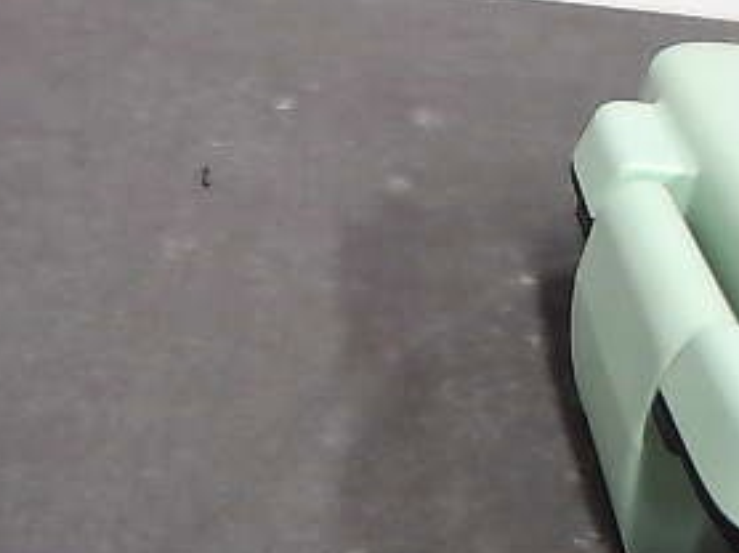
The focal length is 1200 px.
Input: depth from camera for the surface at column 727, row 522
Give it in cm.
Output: Roughly 23.2 centimetres.
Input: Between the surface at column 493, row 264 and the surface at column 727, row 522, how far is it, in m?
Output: I'd say 0.204 metres.
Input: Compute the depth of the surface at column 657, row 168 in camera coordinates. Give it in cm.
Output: Depth: 32.9 centimetres.
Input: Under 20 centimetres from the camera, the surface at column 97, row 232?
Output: No.
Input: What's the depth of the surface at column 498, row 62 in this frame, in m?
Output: 0.607 metres or so.
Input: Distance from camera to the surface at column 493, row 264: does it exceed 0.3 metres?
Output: Yes.
